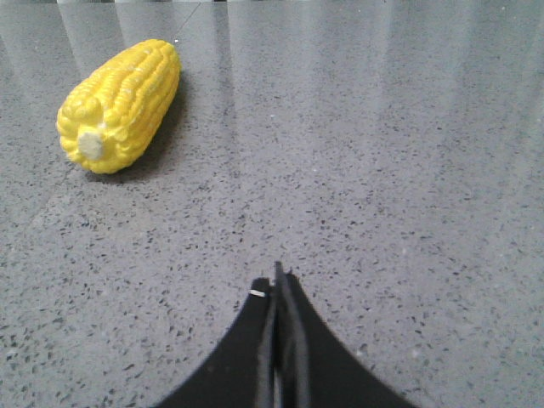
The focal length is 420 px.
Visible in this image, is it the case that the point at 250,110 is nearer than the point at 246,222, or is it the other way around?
the point at 246,222

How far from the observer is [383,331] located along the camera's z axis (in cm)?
15.9

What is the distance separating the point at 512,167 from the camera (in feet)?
0.81

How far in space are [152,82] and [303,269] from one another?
158 millimetres

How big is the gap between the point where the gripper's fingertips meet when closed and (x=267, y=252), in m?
0.08

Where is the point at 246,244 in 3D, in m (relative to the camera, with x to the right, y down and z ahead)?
(-0.011, 0.024, 0.199)

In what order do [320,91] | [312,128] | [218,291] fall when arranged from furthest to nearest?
[320,91] → [312,128] → [218,291]

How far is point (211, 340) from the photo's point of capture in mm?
157

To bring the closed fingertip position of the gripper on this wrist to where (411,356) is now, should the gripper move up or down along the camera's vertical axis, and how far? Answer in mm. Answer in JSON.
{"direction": "down", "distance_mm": 26}

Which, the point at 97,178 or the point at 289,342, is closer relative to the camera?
the point at 289,342

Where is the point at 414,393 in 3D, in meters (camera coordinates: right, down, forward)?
(0.048, 0.066, 0.139)

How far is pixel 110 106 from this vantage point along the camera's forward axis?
22.3 centimetres

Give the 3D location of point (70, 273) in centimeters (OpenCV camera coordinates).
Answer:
(-8.8, 3.5, 18.6)

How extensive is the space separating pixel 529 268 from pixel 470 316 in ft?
0.14

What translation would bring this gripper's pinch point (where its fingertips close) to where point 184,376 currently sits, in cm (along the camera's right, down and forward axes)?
(-3.2, 3.1, 2.9)

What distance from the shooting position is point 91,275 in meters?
0.18

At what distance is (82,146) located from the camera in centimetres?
22.3

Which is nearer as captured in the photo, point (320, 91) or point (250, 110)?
point (250, 110)

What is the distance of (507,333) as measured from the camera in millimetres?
157

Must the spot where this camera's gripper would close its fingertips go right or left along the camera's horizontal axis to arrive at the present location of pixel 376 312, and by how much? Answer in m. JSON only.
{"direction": "right", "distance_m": 0.039}

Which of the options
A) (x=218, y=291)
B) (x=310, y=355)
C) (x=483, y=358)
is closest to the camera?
(x=310, y=355)

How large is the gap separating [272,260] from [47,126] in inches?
8.39

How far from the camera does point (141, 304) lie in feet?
0.56

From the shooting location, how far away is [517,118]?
0.30 m

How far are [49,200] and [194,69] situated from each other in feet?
0.69

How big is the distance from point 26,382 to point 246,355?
111 millimetres

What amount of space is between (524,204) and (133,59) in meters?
0.24
